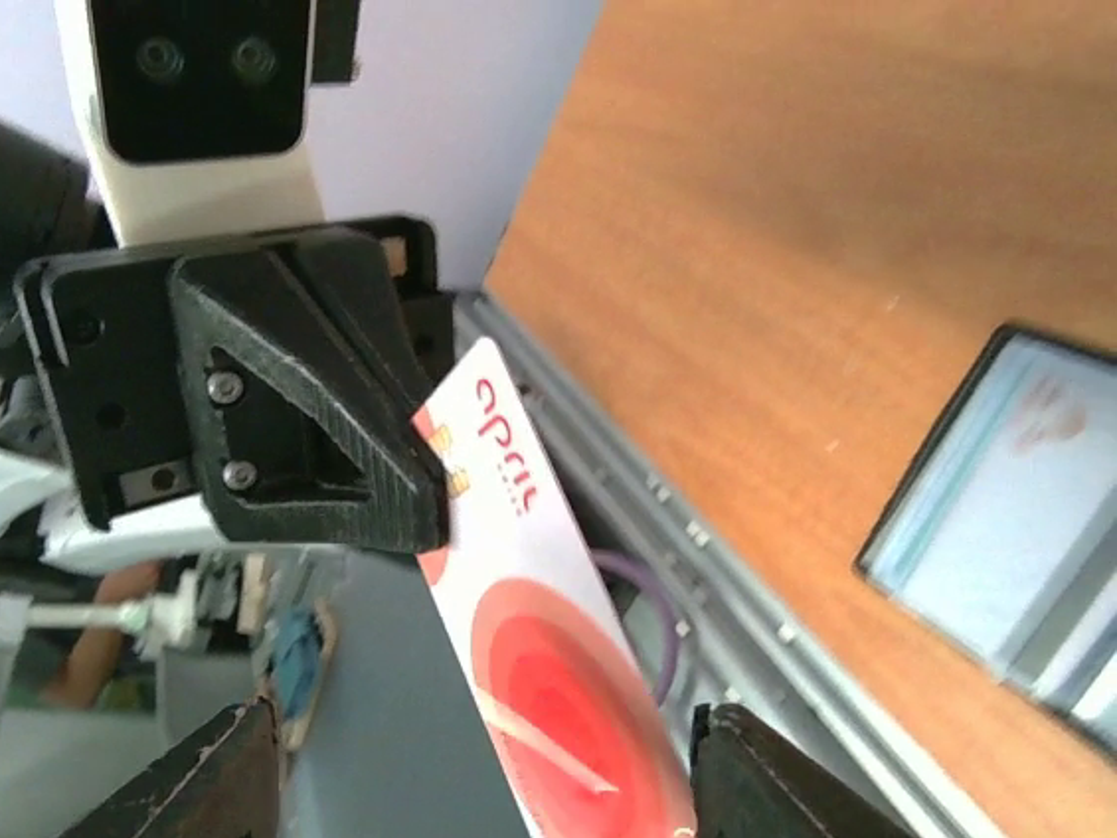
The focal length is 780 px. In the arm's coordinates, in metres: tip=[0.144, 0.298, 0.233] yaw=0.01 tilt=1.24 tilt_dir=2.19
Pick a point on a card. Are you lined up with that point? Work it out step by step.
Card: pixel (596, 775)
Spot straight below the gripper: (622, 752)
Gap right in the picture ~ -0.010 m
Gap up in the picture ~ -0.003 m
Picture right, in the arm's axes = (cos(yaw), sin(yaw)) = (cos(0.01), sin(0.01)) = (1.000, 0.010)
Picture up, in the arm's axes = (-sin(yaw), cos(yaw)) = (-0.010, 1.000)
Move = gap right * picture right + gap up * picture up = -0.010 * (1.000, 0.010) + (-0.003) * (-0.010, 1.000) = (-0.010, -0.003) m
Target = tip + move = (0.144, 0.298) + (-0.010, -0.003) = (0.134, 0.295) m
Distance to move = sqrt((-0.010)**2 + (-0.003)**2) = 0.010 m
Lined up (within 0.02 m)? 0.010 < 0.02, so yes
